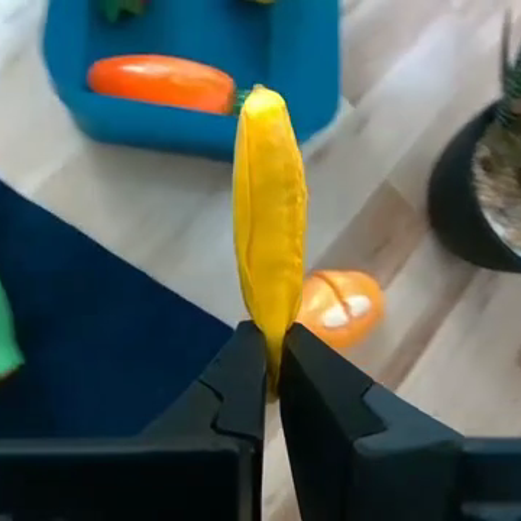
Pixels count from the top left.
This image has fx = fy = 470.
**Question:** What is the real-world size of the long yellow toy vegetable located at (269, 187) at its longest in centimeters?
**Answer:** About 6.1 cm, I think.

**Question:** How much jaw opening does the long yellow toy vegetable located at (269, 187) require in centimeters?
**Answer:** That'd be about 1.4 cm.

